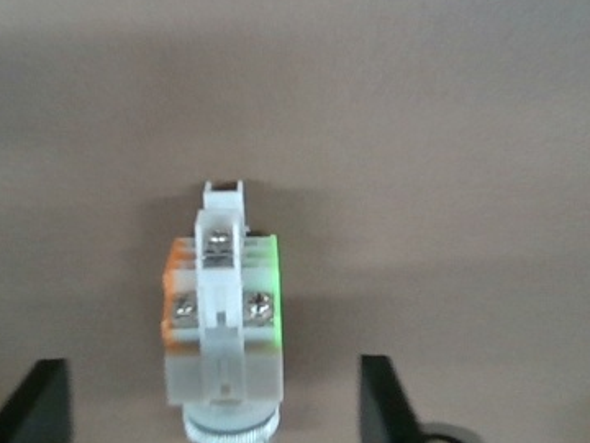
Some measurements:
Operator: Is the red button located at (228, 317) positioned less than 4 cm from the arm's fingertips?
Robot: Yes.
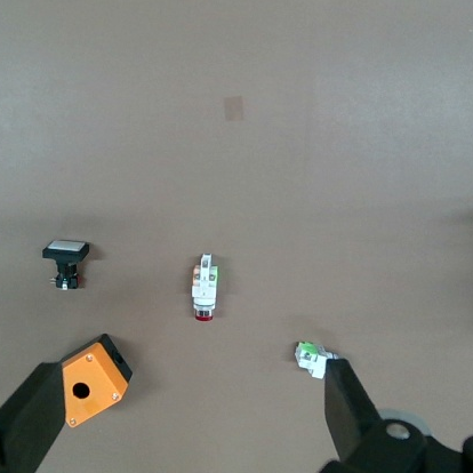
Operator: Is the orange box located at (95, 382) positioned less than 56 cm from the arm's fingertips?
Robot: Yes.
